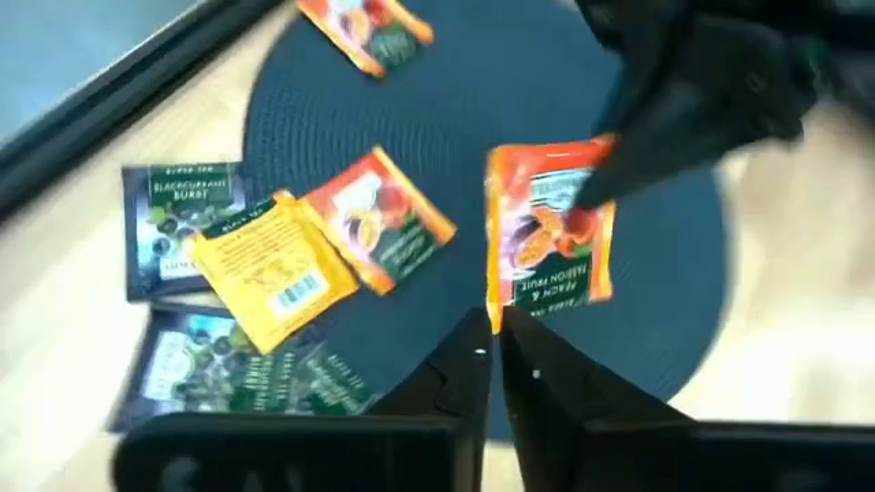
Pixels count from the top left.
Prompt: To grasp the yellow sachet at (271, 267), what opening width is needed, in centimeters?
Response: My estimate is 6.3 centimeters.

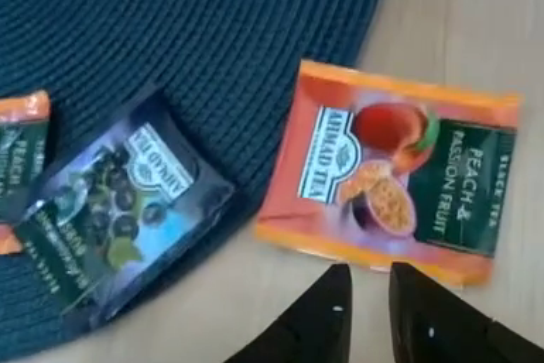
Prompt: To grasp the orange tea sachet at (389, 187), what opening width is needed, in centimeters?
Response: My estimate is 7.5 centimeters.

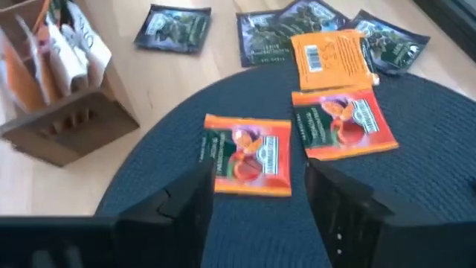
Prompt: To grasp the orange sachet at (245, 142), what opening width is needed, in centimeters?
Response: My estimate is 7.4 centimeters.

